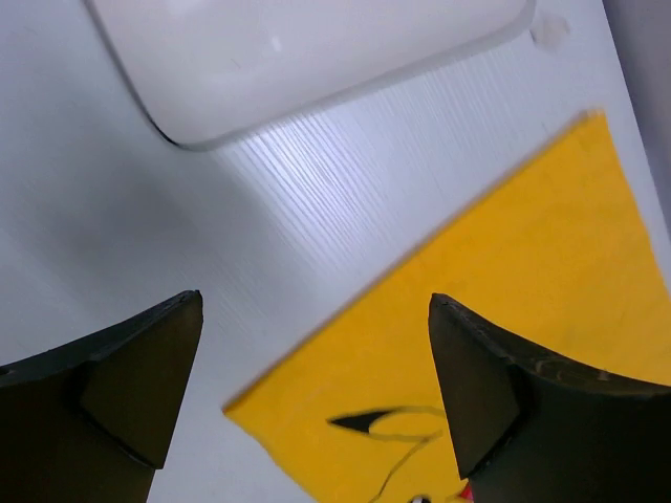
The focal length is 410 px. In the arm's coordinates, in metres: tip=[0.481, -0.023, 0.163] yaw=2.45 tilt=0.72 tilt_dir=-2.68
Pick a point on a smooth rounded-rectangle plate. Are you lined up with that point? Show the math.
Smooth rounded-rectangle plate: at (213, 68)
Where the gripper would land if lowered vertically: (251, 232)
Gap right in the image ≈ -0.019 m
Gap up in the image ≈ 0.103 m
Image right, in the arm's axes = (cos(yaw), sin(yaw)) = (cos(2.45), sin(2.45)) = (-0.770, 0.638)
Image up, in the arm's axes = (-sin(yaw), cos(yaw)) = (-0.638, -0.770)
Move = gap right × image right + gap up × image up = -0.019 × (-0.770, 0.638) + 0.103 × (-0.638, -0.770) = (-0.051, -0.091) m
Target = tip + move = (0.481, -0.023) + (-0.051, -0.091) = (0.430, -0.114) m
Length of the move = √((-0.051)² + (-0.091)²) = 0.104 m
Lined up (within 0.02 m)? 0.104 ≥ 0.02, so no
